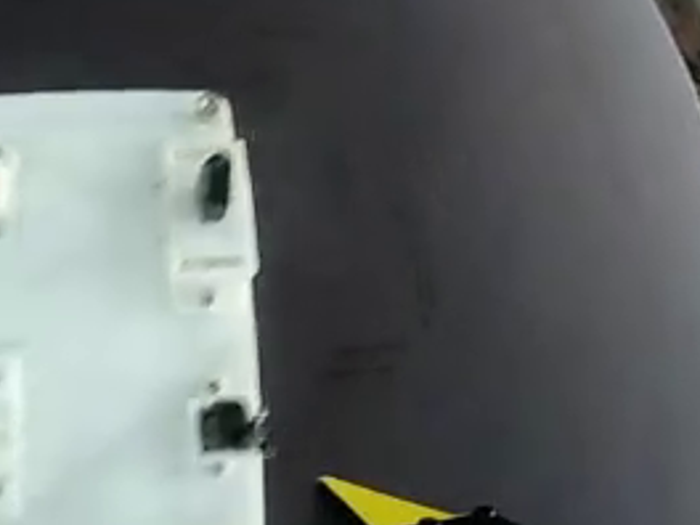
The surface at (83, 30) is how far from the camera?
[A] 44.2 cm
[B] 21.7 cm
[B] 21.7 cm
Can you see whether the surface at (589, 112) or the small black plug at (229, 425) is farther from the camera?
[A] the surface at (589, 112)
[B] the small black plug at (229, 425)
[A] the surface at (589, 112)
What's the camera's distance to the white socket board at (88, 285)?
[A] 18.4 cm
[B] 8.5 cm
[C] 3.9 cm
[A] 18.4 cm
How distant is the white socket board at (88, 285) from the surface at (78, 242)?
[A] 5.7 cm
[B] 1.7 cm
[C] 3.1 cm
[B] 1.7 cm
